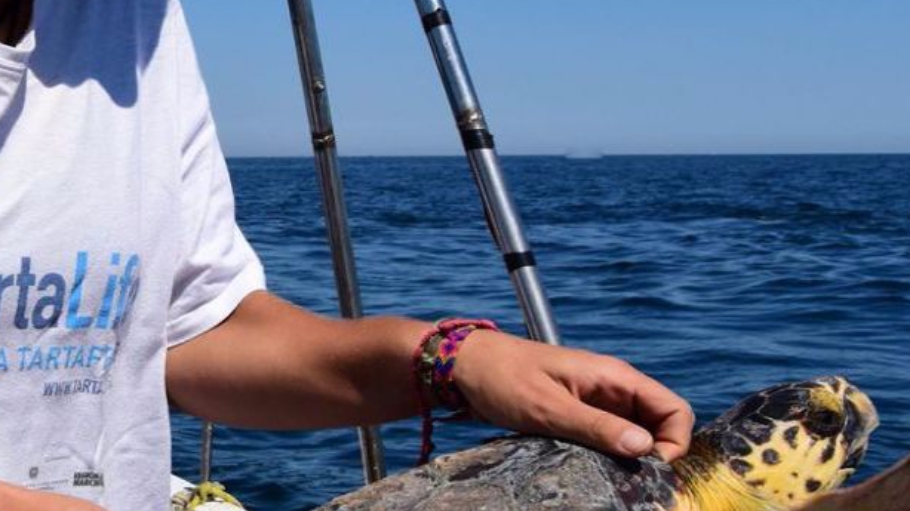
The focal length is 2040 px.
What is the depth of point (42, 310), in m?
1.14
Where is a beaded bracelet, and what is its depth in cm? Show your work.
Pixel: (440, 373)
Opposite edges: (420, 464), (454, 319)
Span in the image = √((454 − 420)² + (464 − 319)²) = 149 px
Real span ≈ 9.0 cm
Depth = focal length × real span ÷ span in the image = 2040 × 9.0 ÷ 149 = 123.2 cm
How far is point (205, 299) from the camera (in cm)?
128.4
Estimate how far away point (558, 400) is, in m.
1.22
